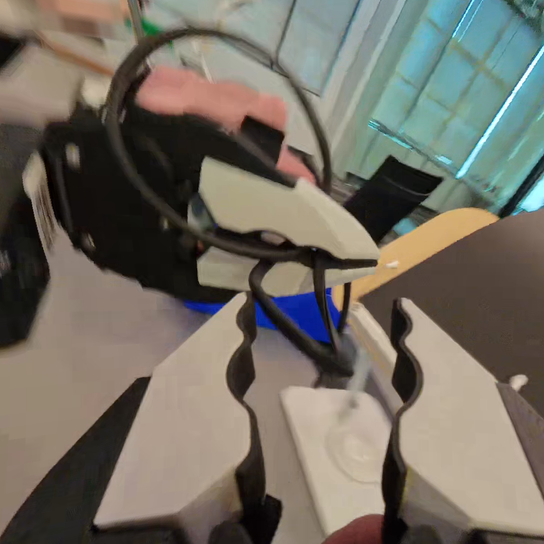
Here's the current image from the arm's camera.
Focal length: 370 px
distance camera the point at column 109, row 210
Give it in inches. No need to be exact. 8
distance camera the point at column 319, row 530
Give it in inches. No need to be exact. 14
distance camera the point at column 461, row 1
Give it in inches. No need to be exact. 200
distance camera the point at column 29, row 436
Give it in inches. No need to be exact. 14
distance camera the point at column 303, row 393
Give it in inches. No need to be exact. 21
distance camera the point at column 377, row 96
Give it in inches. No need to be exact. 200
